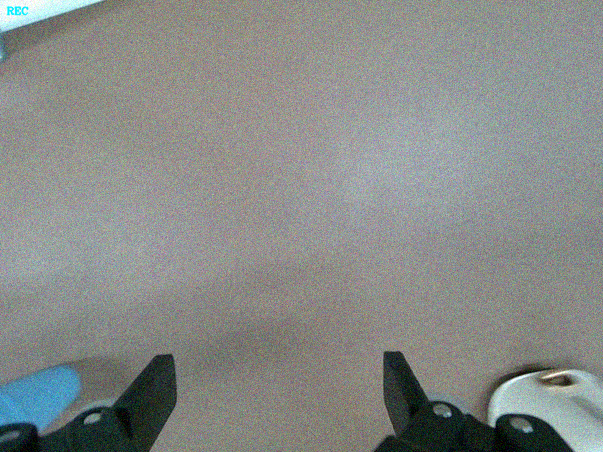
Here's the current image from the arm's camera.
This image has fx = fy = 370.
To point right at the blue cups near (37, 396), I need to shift 31.1 cm left and 17.7 cm down.
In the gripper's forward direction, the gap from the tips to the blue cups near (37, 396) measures 25.9 cm.
